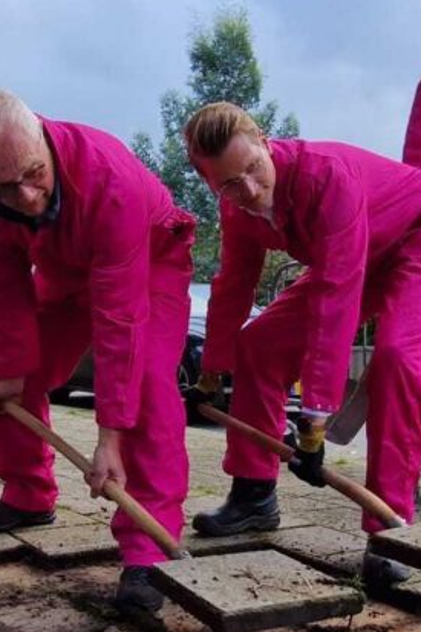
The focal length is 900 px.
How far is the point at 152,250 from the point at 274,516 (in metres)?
1.21

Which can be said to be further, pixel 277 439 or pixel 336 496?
pixel 336 496

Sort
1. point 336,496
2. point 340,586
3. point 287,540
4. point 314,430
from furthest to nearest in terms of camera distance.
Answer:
1. point 336,496
2. point 287,540
3. point 314,430
4. point 340,586

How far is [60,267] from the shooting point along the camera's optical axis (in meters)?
2.83

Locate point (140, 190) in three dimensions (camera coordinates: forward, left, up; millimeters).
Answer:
(2583, 201, 357)

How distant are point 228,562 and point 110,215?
99cm

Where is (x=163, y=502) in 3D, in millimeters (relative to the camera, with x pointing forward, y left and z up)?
(2633, 141, -554)

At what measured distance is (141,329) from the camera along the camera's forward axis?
8.17 ft

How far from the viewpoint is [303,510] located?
12.6 feet

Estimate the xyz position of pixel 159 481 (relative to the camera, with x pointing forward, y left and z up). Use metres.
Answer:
(2.64, 0.15, -0.49)

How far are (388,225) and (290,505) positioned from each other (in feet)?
4.98

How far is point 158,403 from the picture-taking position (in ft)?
8.71

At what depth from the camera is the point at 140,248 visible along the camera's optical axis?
253 centimetres

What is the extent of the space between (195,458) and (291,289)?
2.45m

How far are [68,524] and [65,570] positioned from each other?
51 cm

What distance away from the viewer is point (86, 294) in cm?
299

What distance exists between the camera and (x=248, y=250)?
329 centimetres

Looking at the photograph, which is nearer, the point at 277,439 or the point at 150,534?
the point at 150,534

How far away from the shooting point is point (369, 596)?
266 cm

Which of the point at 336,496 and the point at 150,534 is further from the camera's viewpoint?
the point at 336,496

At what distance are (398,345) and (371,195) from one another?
512 mm

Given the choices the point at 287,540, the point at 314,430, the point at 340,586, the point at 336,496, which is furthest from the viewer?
the point at 336,496

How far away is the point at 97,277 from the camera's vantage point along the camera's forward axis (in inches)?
97.1
